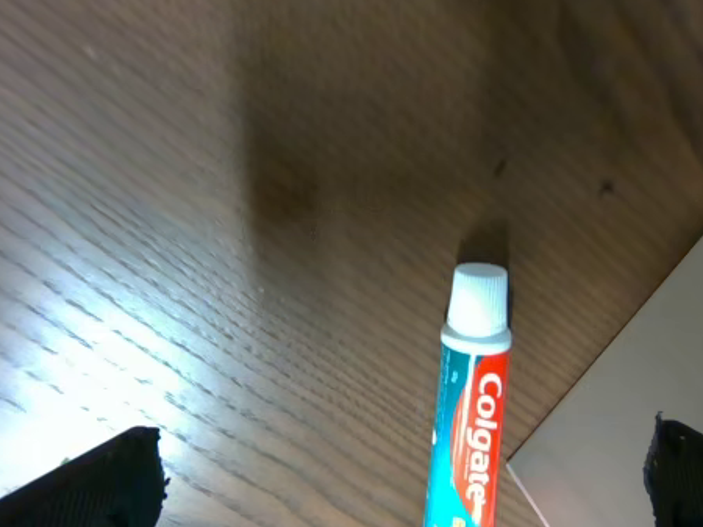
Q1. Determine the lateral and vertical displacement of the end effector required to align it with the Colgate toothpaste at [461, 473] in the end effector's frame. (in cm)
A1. 2.2 to the right, then 5.5 down

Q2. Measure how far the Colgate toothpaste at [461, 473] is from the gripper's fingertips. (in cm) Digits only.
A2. 7.4

